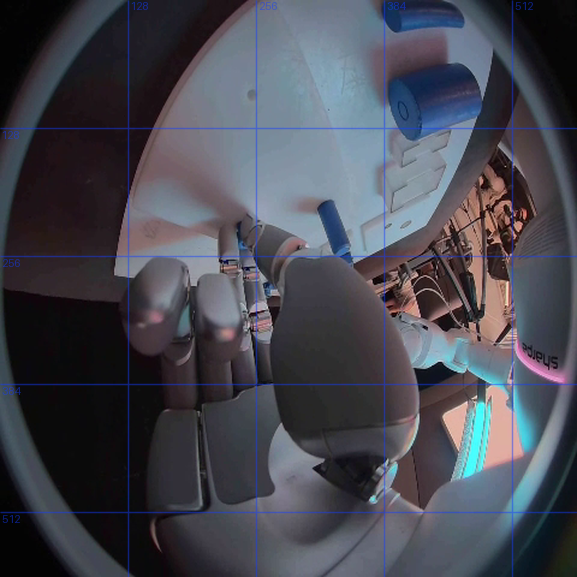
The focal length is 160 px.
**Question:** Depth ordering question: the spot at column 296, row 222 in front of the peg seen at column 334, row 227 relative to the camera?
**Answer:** no

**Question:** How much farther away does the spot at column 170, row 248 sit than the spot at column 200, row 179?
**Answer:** about 5.1 centimeters

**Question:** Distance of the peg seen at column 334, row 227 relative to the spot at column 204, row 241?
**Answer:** about 12.6 centimeters

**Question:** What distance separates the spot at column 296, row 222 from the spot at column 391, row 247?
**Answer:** about 31.5 centimeters

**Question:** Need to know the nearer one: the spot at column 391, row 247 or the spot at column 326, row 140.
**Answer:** the spot at column 326, row 140

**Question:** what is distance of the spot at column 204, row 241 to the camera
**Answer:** about 15.3 centimeters

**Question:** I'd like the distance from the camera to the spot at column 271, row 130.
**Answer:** about 7.7 centimeters

